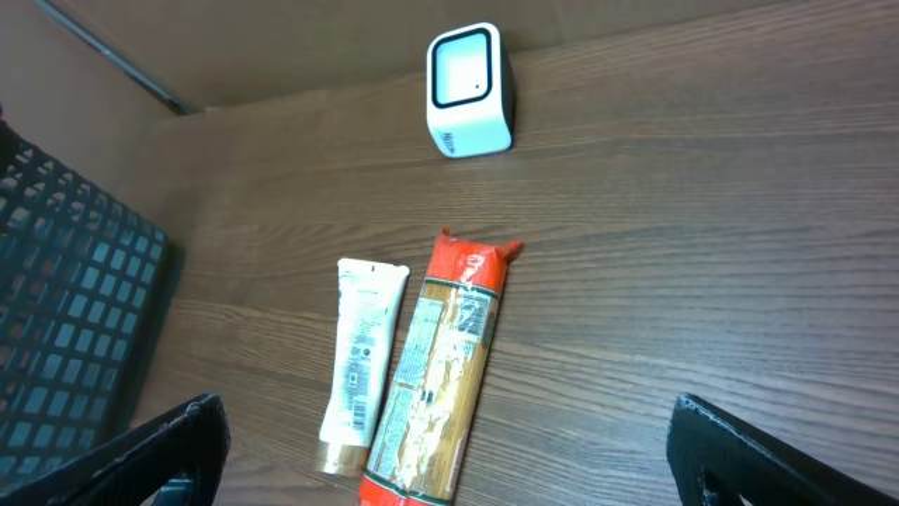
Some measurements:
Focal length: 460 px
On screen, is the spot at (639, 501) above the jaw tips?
No.
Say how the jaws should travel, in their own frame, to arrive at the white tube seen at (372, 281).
Left: 77 mm, down: 152 mm, forward: 340 mm.
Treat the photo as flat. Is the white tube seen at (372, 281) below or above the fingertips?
Above.
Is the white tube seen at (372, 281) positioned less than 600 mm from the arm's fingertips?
Yes.
